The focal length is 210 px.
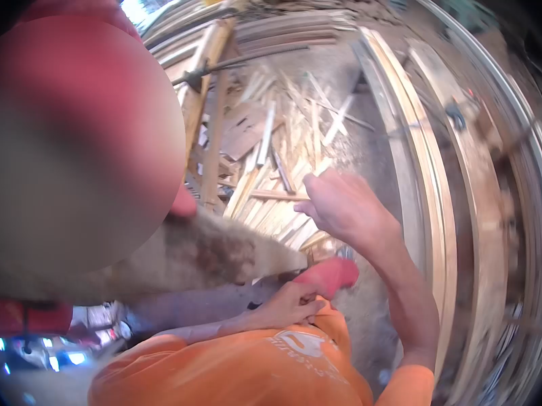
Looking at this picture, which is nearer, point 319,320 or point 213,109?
point 319,320

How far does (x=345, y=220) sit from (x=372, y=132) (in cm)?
165.4

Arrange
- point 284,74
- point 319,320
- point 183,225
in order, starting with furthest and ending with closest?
point 284,74 > point 319,320 > point 183,225

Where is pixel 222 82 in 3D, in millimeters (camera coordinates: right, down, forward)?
(-358, -906, 1335)

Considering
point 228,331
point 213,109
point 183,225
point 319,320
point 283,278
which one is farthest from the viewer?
point 283,278

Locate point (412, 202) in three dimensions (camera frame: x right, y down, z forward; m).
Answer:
(0.751, -0.013, 0.927)

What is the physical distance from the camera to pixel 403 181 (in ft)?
3.157

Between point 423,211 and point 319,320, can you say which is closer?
point 319,320

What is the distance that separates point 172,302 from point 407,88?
97.28 inches

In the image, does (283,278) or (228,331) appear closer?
(228,331)

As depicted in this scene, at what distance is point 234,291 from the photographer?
4.908 ft

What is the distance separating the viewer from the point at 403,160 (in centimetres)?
97.5

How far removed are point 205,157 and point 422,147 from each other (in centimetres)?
120.9

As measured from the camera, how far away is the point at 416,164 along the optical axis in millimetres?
909

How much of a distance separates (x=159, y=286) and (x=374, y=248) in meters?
0.192

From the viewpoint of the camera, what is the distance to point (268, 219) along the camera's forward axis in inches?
51.97

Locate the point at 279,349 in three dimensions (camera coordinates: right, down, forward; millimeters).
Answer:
(11, 197, 231)

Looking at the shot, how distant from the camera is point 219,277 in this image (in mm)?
201

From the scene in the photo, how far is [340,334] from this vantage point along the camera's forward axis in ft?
1.445

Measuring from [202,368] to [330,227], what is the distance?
21.2 centimetres

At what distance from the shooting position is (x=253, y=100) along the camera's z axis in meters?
1.864

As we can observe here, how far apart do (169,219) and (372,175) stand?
5.176 ft

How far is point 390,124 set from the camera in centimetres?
105.3
